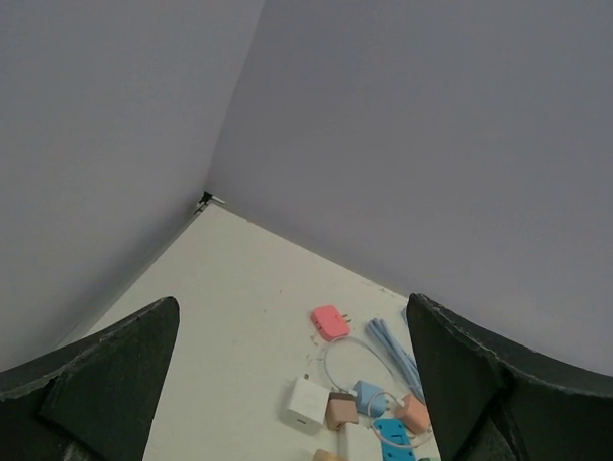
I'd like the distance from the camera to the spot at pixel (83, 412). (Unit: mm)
86mm
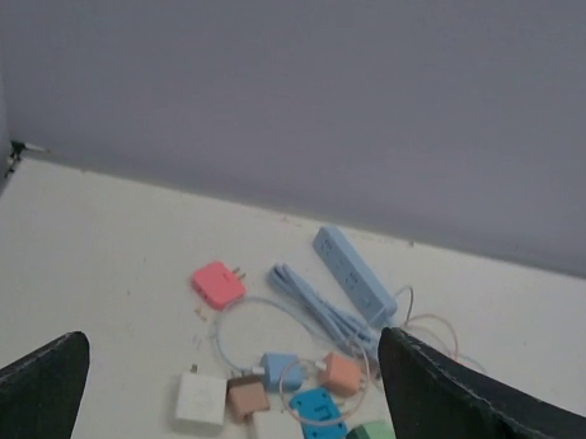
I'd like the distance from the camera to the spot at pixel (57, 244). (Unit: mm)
640mm
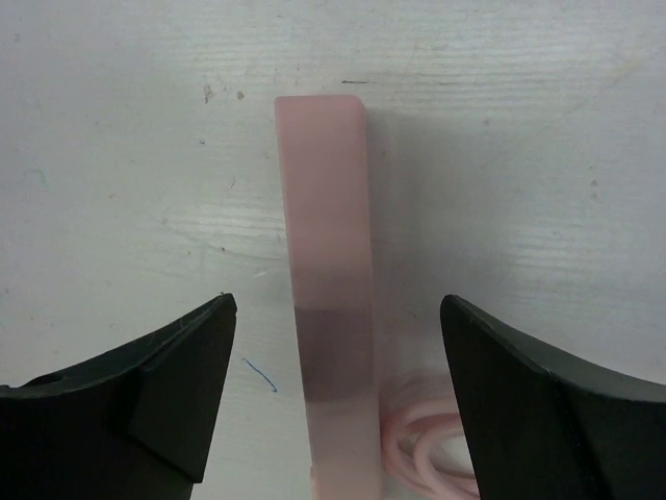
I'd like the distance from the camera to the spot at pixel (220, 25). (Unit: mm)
162mm
